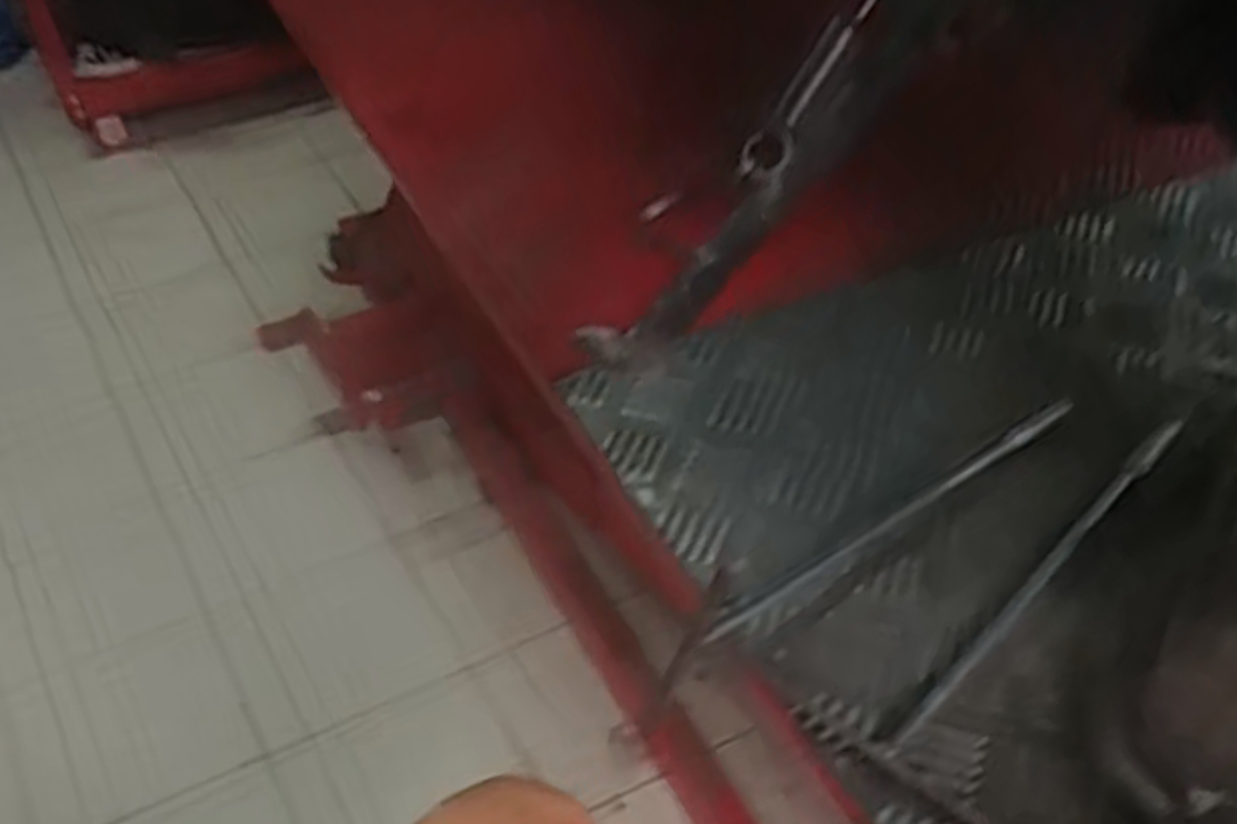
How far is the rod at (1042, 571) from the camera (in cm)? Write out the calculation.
Endpoints: (1181, 418), (887, 750)
Real size ≈ 21.3 cm
Apparent size = √((1181 - 887)² + (750 - 418)²) = 443 px
Focal length ≈ 1190 px
Depth = focal length · real size / apparent size = 1190 · 21.3 / 443 = 57.2 cm
